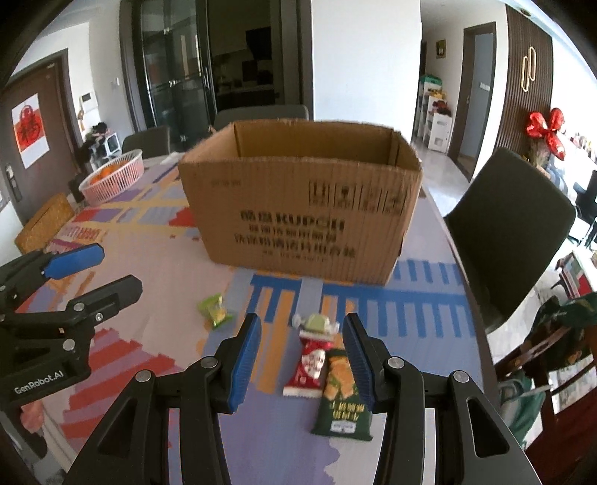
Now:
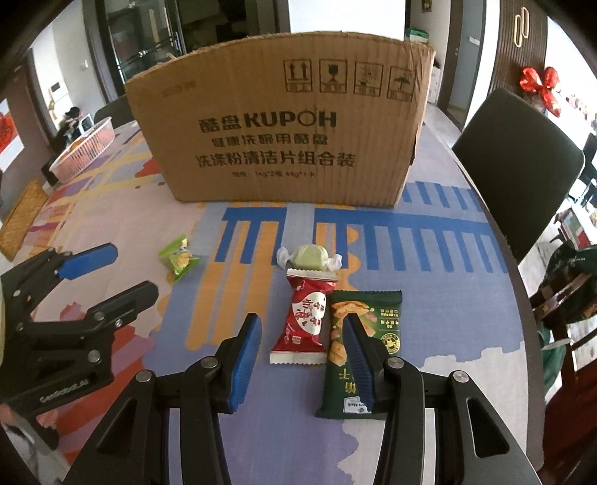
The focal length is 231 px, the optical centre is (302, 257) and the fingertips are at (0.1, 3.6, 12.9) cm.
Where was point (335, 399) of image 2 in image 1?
[325, 422]
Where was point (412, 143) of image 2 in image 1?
[400, 243]
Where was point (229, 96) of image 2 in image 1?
[265, 198]
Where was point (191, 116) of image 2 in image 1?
[234, 205]
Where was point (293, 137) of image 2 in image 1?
[311, 234]
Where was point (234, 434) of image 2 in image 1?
[250, 445]
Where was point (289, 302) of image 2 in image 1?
[299, 355]
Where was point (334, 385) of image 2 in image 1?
[325, 413]
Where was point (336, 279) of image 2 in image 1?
[334, 341]
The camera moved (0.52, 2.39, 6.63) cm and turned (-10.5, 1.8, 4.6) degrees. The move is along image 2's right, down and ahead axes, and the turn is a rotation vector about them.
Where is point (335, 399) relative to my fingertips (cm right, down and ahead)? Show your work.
Same point in image 1: (325, 422)
Lens distortion: too large to triangulate
Depth by eye ~ 11.3 cm
Right of the camera ~ 1.9 cm
Down from the camera ~ 8.1 cm
From the fingertips = (right, down, depth) - fingertips = (1.9, 8.1, 11.3) - (0.1, 3.6, 12.9) = (1.8, 4.5, -1.6) cm
Would closing now pinch that exact spot? no
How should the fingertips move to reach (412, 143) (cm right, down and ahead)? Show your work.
Same point in image 1: (400, 243)
Lens distortion: too large to triangulate
Depth by eye ~ 13.8 cm
Right of the camera ~ 8.0 cm
Down from the camera ~ -8.3 cm
From the fingertips = (right, down, depth) - fingertips = (8.0, -8.3, 13.8) - (0.1, 3.6, 12.9) = (7.9, -11.9, 0.9) cm
Would closing now pinch that exact spot? no
